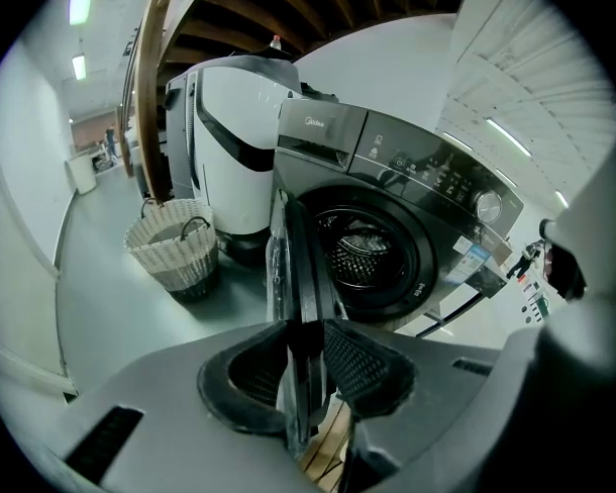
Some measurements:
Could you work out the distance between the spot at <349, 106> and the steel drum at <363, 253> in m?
Looks like 0.682 m.
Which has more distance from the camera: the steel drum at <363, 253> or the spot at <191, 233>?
The steel drum at <363, 253>.
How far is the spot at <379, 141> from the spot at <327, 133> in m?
My estimate is 0.104 m.
